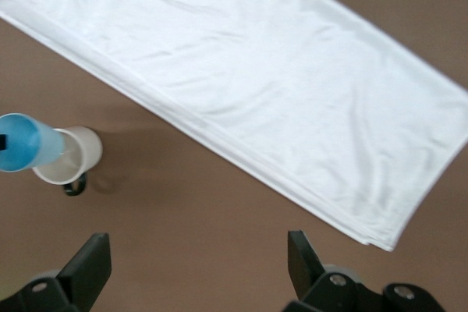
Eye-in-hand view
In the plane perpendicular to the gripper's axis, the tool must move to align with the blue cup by 21.9 cm to the left and 1.2 cm up.
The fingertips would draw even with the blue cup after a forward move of 21.6 cm.
